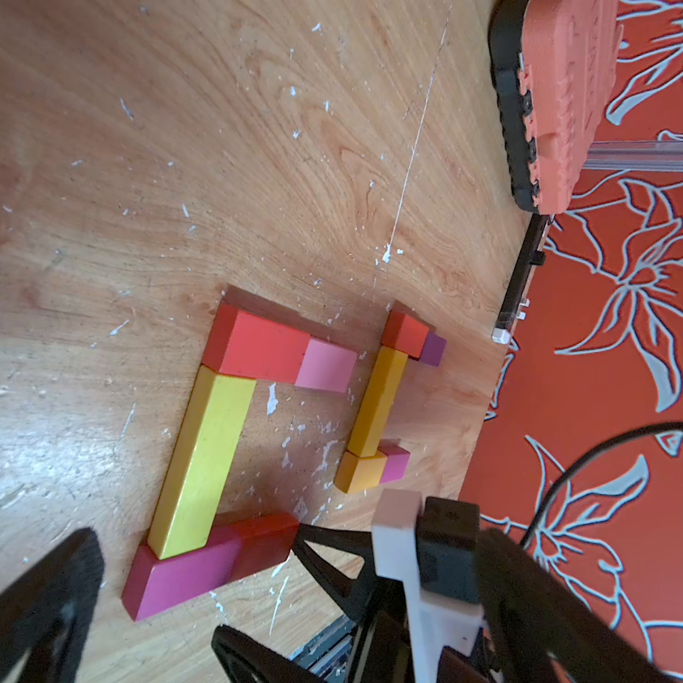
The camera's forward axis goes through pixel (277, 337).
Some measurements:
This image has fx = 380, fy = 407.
Measured from the camera, what are the coordinates of the long yellow bar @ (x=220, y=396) along x right, y down, z forward? Please use cm. -3.1, 3.0, 18.6
